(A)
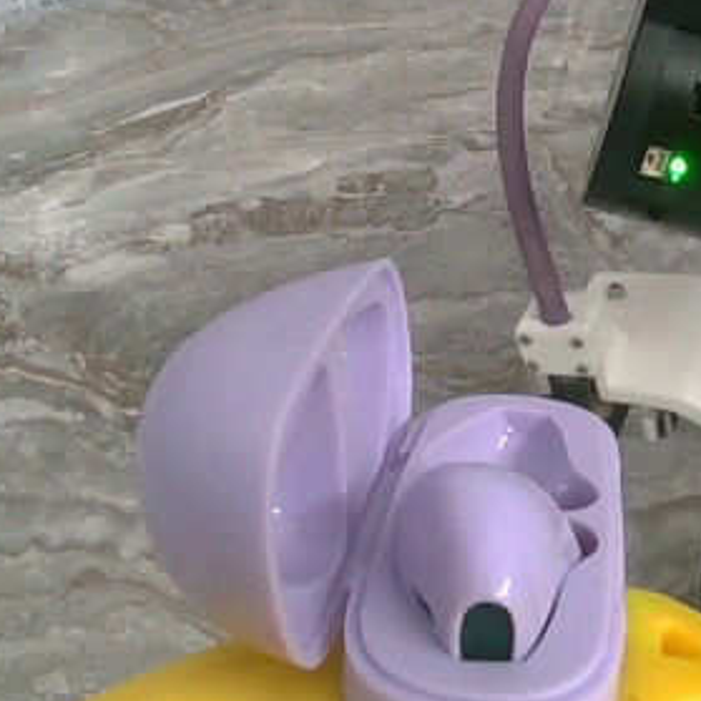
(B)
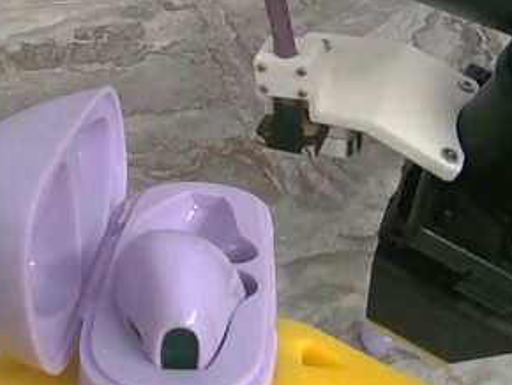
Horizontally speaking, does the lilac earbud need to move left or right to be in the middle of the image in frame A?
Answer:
left
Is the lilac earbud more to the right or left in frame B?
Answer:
left
